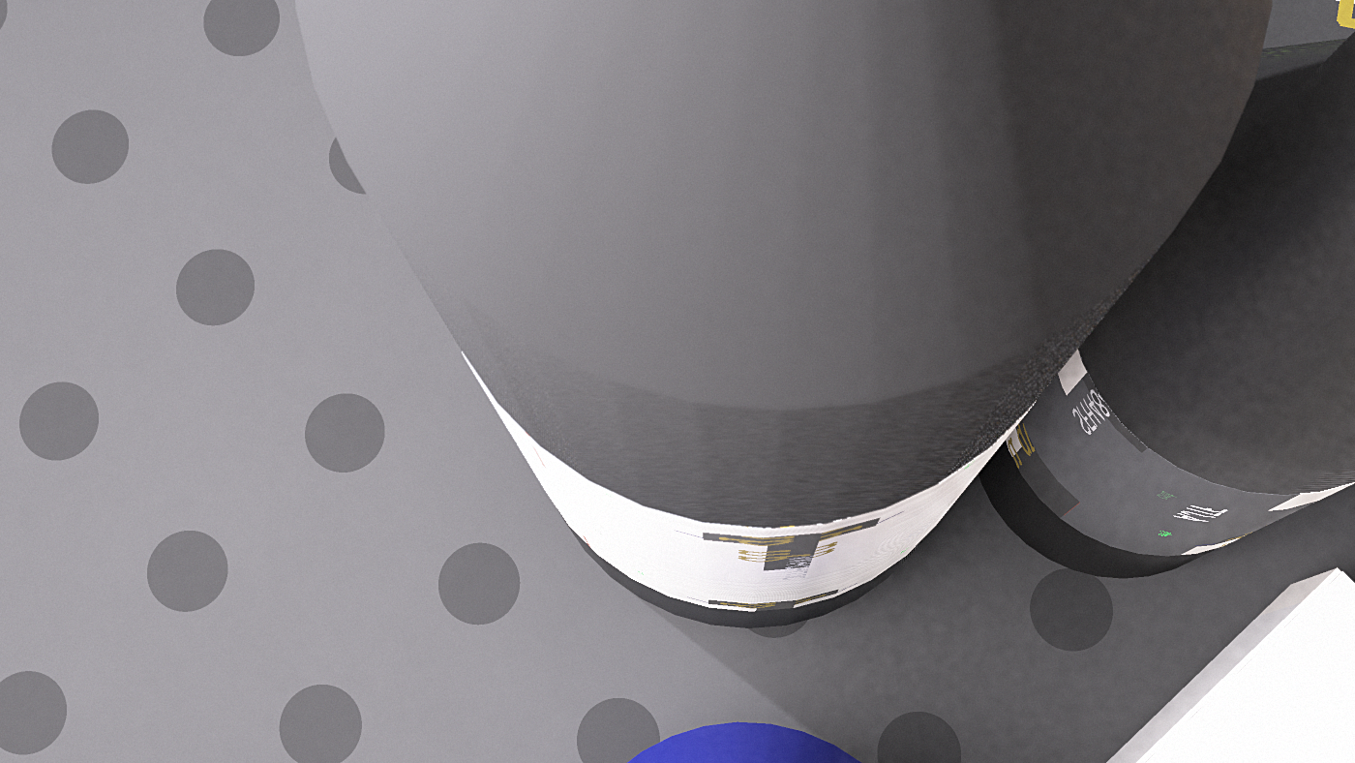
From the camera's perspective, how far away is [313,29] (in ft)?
0.552

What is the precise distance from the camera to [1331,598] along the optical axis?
1.171ft

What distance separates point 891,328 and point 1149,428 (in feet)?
0.417

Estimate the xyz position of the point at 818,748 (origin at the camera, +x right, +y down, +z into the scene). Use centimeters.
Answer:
(2.1, 5.4, 28.4)

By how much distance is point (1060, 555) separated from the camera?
38.2cm

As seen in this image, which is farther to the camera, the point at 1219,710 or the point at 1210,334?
the point at 1219,710

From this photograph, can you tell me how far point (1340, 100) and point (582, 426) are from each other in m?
0.088

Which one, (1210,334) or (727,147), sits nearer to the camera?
(727,147)

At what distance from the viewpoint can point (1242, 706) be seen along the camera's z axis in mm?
353

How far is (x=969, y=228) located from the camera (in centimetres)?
15.0

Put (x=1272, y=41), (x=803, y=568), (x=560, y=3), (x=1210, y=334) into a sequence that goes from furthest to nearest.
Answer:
1. (x=1272, y=41)
2. (x=803, y=568)
3. (x=1210, y=334)
4. (x=560, y=3)

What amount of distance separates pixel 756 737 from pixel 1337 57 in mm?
129

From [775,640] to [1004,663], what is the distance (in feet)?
0.152

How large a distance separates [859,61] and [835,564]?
167 millimetres

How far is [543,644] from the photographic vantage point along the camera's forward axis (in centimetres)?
39.1

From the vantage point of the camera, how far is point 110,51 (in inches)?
16.52

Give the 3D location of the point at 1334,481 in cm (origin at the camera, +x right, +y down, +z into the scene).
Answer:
(9.2, 1.4, 26.8)

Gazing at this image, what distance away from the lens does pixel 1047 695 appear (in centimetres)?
38.6

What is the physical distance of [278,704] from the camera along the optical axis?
39.0 centimetres

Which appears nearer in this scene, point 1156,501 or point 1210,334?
point 1210,334

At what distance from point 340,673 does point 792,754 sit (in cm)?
14.0

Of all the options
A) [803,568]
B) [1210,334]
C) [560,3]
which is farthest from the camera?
[803,568]

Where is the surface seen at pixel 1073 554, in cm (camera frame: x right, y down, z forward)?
(7.7, 3.4, 37.5)
